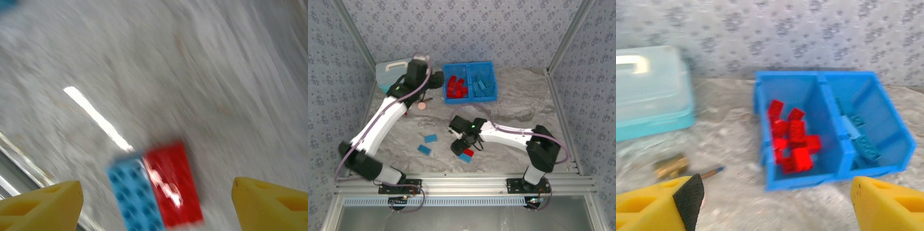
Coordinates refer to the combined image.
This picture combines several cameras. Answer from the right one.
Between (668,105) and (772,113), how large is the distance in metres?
0.22

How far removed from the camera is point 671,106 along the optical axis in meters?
0.36

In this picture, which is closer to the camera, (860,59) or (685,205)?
(685,205)

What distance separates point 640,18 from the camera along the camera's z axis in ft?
1.27

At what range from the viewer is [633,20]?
1.276ft

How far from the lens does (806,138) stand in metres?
0.42

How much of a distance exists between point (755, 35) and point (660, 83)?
0.764ft

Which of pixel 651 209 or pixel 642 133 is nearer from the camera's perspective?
pixel 651 209

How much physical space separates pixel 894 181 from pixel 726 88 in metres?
0.48

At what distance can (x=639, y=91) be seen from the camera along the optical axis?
325 mm

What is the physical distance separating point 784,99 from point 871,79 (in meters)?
0.22

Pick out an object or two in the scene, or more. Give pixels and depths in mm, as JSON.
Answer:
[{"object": "bright blue bin", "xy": [799, 183], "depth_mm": 354}, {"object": "pale teal lidded box", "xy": [650, 91], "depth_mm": 328}]

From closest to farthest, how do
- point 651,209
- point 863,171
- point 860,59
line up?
point 651,209 < point 863,171 < point 860,59

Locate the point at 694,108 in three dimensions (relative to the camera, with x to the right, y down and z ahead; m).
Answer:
(-0.194, -0.018, 0.468)

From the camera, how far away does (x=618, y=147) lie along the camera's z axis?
0.39m

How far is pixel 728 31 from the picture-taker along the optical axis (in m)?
0.43

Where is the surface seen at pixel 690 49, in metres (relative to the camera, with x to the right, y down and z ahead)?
(-0.201, -0.163, 0.460)

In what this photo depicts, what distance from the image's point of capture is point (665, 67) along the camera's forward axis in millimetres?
364
